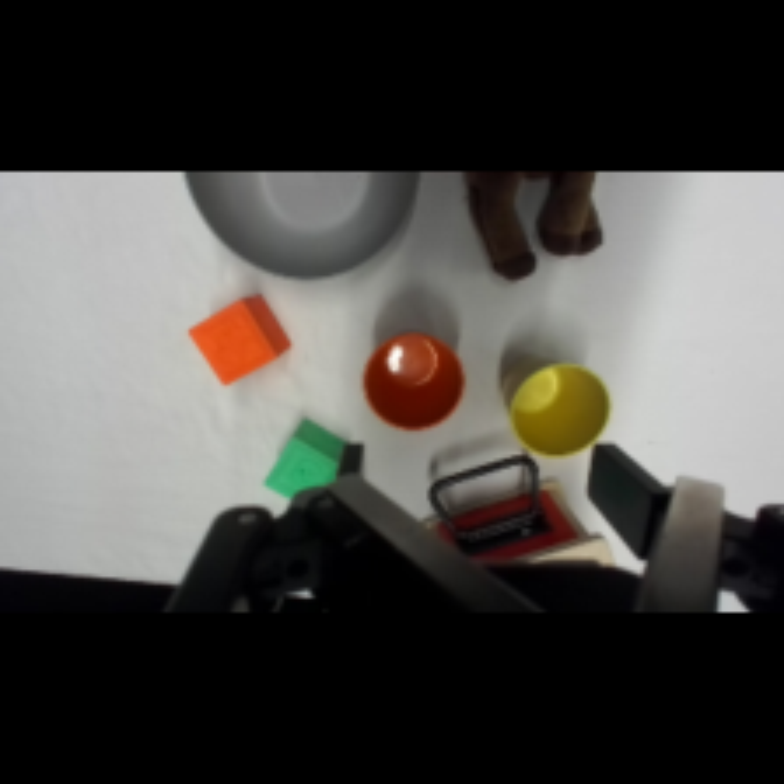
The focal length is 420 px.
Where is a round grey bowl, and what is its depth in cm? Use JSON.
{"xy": [292, 225], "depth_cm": 37.0}
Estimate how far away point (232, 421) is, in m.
0.426
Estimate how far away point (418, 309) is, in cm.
39.3
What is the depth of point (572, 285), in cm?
38.5
